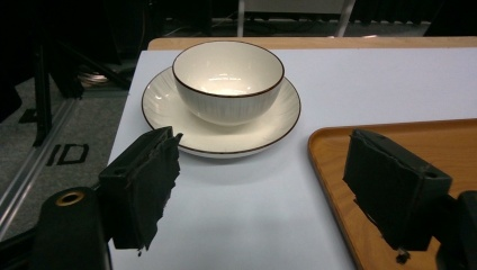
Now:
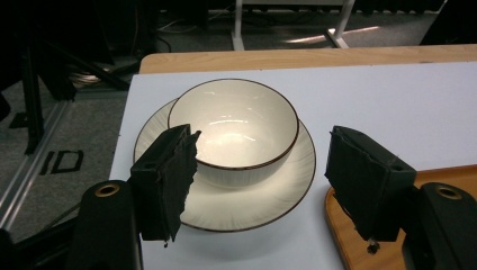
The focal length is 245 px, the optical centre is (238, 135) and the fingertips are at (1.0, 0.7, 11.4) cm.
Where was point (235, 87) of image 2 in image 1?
[231, 48]
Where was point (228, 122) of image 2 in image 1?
[225, 79]
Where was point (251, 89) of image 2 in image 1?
[246, 50]
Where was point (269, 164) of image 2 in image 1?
[256, 95]
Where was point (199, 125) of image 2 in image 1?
[199, 81]
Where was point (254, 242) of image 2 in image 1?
[244, 174]
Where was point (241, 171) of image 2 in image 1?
[233, 99]
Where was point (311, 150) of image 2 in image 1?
[296, 102]
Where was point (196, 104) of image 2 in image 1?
[196, 62]
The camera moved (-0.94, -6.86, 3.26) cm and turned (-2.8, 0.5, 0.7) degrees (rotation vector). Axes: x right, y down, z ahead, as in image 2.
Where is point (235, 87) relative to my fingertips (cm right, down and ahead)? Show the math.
Same point in image 1: (231, 48)
Lens distortion: small
Without the rotation = (231, 48) rotated by (2.8, -0.5, -0.7) degrees = (228, 34)
Shift in y = 34 - 87 = -53 px
Pixels from centre = 34 - 135 = -101 px
Depth = (focal length × move down - pixels from centre × move ahead) / shift = (245 × (-6.86) - (-101) × 3.26) / (-53) = (-1680.7 - (-329.26)) / (-53) = -1351.44 / (-53) = 25.5 cm
Right of the camera = (x - centre x) × depth / focal length = (235 - 238) × 25.5 / 245 = -0.3 cm
Down from the camera = (y - centre y) × depth / focal length = (87 - 135) × 25.5 / 245 = -5.0 cm
From the fingertips = (right, down, depth) - fingertips = (-0.3, -5.0, 25.5) - (1.0, 0.7, 11.4) = (-1.3, -5.7, 14.1) cm
If I closed now, would that point be between the fingertips? no
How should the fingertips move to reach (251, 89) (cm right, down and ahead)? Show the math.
Same point in image 1: (246, 50)
Lens distortion: small
Without the rotation = (246, 50) rotated by (2.8, -0.5, -0.7) degrees = (243, 36)
Shift in y = 36 - 89 = -53 px
Pixels from centre = 36 - 135 = -99 px
Depth = (focal length × move down - pixels from centre × move ahead) / shift = (245 × (-6.86) - (-99) × 3.26) / (-53) = (-1680.7 - (-322.74)) / (-53) = -1357.96 / (-53) = 25.6 cm
Right of the camera = (x - centre x) × depth / focal length = (251 - 238) × 25.6 / 245 = 1.4 cm
Down from the camera = (y - centre y) × depth / focal length = (89 - 135) × 25.6 / 245 = -4.8 cm
From the fingertips = (right, down, depth) - fingertips = (1.4, -4.8, 25.6) - (1.0, 0.7, 11.4) = (0.4, -5.5, 14.2) cm
If I closed now, would that point be between the fingertips? no
